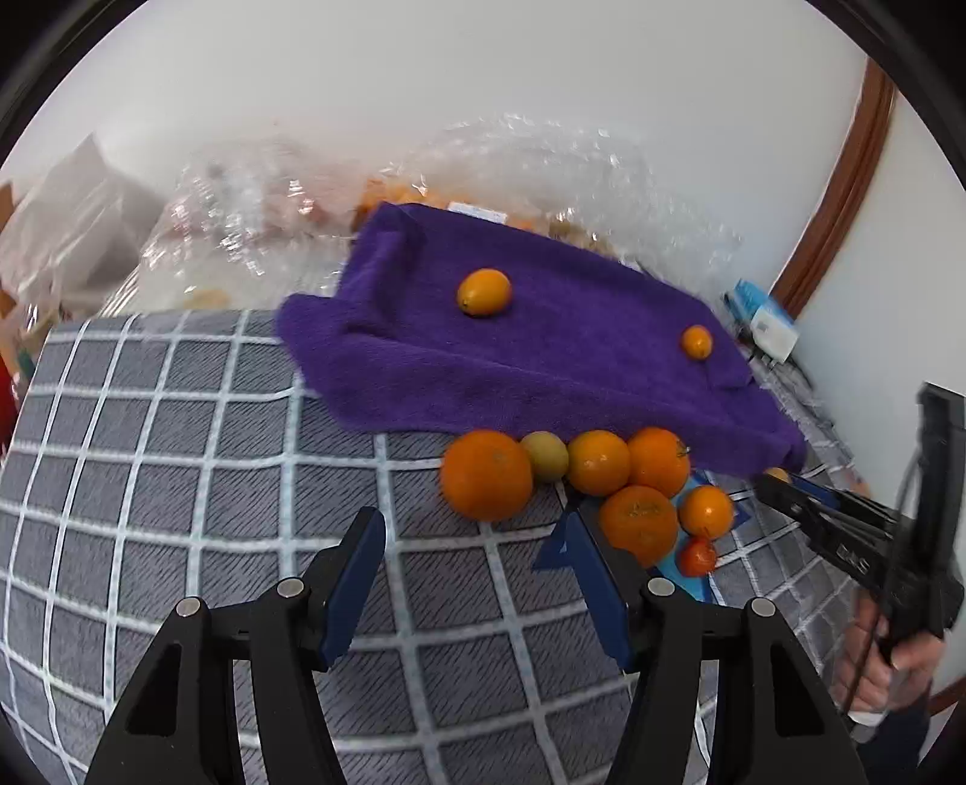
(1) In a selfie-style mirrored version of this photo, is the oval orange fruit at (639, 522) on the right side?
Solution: no
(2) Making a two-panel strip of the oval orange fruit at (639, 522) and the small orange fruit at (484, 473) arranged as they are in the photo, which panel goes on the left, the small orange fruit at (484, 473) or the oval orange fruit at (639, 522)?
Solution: the small orange fruit
